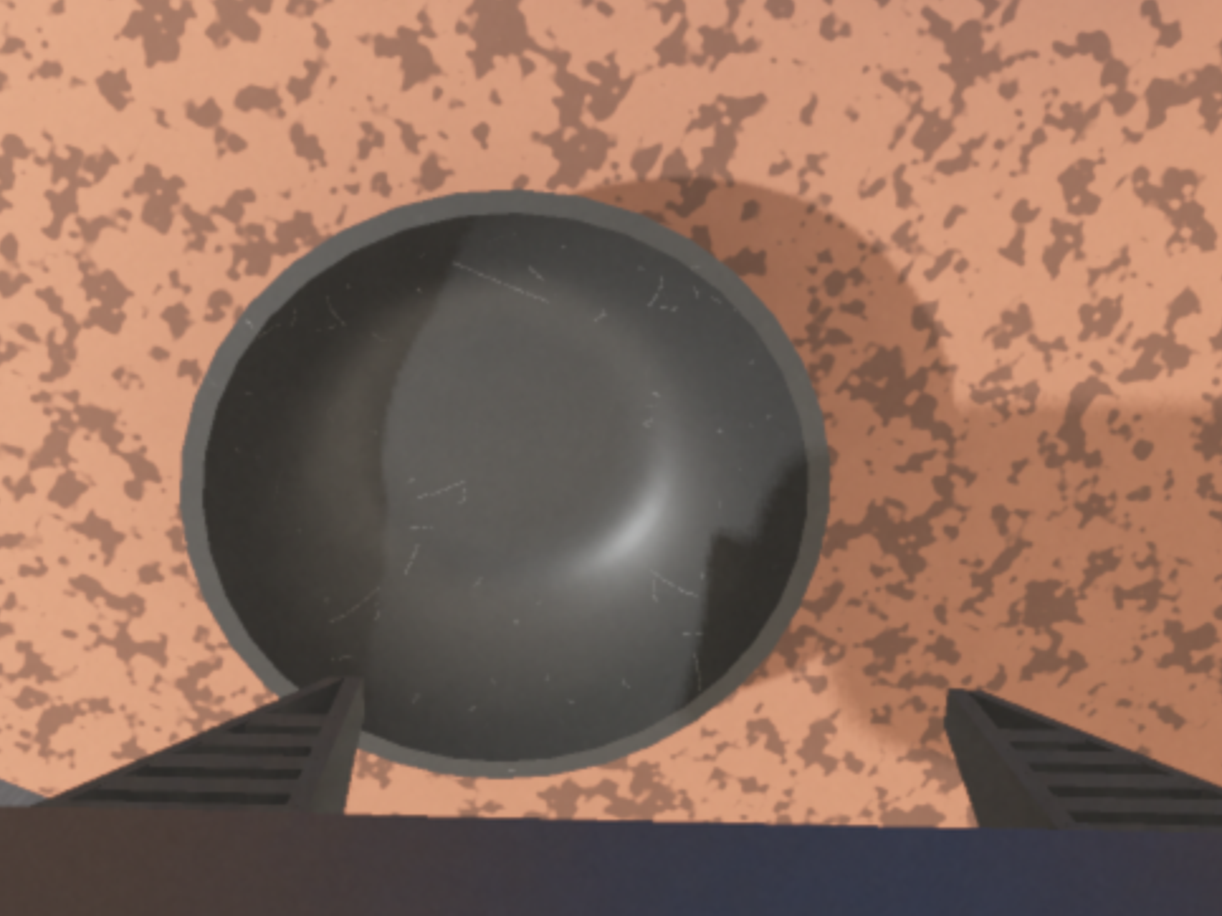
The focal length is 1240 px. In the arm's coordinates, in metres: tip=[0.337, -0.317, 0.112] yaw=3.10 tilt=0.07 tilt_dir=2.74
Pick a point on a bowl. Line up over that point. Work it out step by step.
Bowl: at (507, 482)
Where the gripper would land: (598, 443)
Gap right in the image ≈ -0.015 m
Gap up in the image ≈ -0.007 m
Image right, in the arm's axes = (cos(yaw), sin(yaw)) = (cos(3.10), sin(3.10)) = (-0.999, 0.042)
Image up, in the arm's axes = (-sin(yaw), cos(yaw)) = (-0.042, -0.999)
Move = gap right * image right + gap up * image up = -0.015 * (-0.999, 0.042) + (-0.007) * (-0.042, -0.999) = (0.015, 0.006) m
Goal = tip + move = (0.337, -0.317) + (0.015, 0.006) = (0.352, -0.311) m
Distance to move = sqrt(0.015^2 + 0.006^2) = 0.016 m
Lined up already (within 0.02 m)? 0.016 < 0.02, so yes
